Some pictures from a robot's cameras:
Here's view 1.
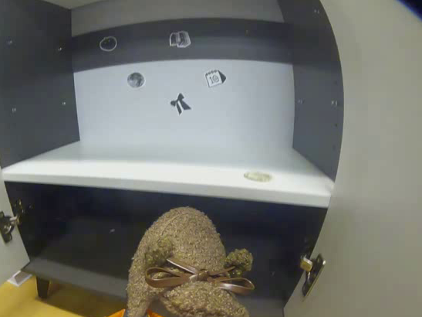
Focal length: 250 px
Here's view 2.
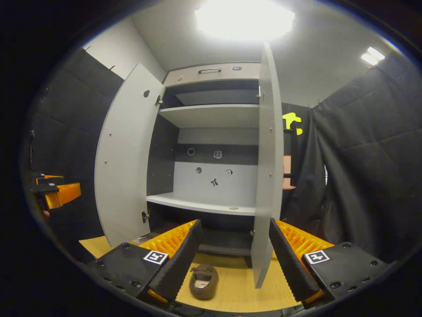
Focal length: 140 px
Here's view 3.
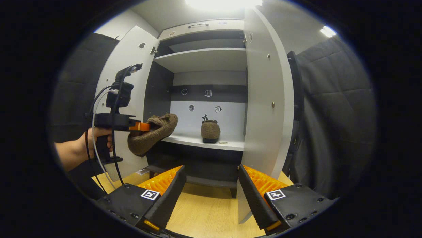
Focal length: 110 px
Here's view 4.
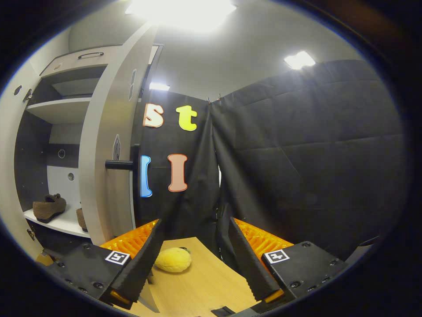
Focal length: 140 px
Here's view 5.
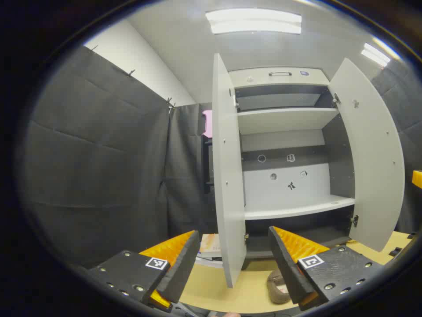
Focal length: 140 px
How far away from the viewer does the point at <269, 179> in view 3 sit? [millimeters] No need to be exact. Somewhere near 91 millimetres.
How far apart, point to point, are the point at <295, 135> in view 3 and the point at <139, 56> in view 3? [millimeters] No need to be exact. It comes to 1390 millimetres.
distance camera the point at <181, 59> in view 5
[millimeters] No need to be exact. 1800 millimetres or so.
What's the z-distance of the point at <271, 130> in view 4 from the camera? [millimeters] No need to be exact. 806 millimetres, roughly.
